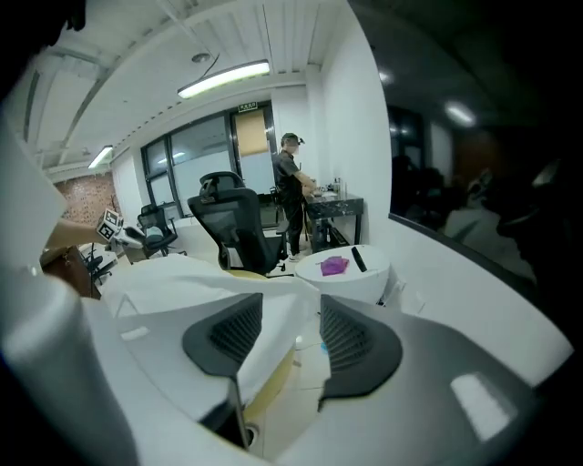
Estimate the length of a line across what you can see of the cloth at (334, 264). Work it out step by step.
Real span ≈ 19.2 cm
Edge pixels: (320, 267), (348, 263)
Apparent span = √((348 - 320)² + (267 - 263)²) = 28 px
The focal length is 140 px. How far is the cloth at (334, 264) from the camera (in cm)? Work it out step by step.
Distance = focal length · real span / apparent span = 140 · 19.2 / 28 = 96.0 cm
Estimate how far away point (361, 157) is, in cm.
105.6
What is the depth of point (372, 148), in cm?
87.2
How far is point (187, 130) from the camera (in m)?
2.17
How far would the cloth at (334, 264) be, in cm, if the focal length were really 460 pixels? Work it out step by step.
Distance = focal length · real span / apparent span = 460 · 19.2 / 28 = 315.4 cm
